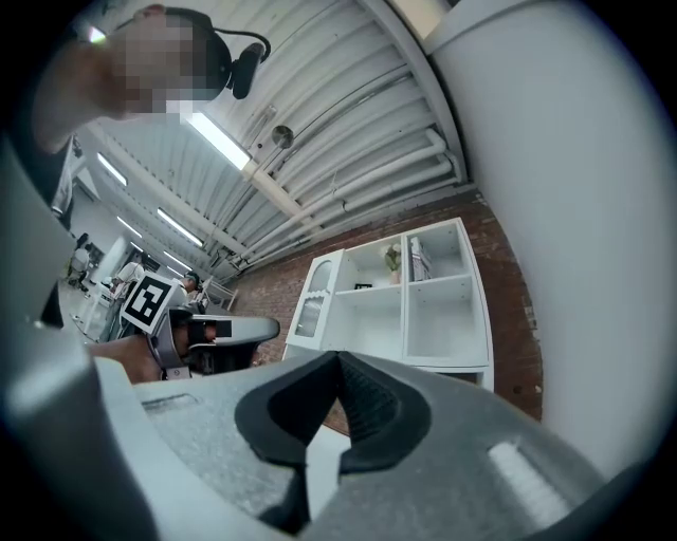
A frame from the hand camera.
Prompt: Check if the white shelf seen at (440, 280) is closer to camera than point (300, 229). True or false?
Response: True

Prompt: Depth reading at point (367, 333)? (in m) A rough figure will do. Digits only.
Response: 0.9

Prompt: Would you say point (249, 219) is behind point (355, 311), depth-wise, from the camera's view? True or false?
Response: True

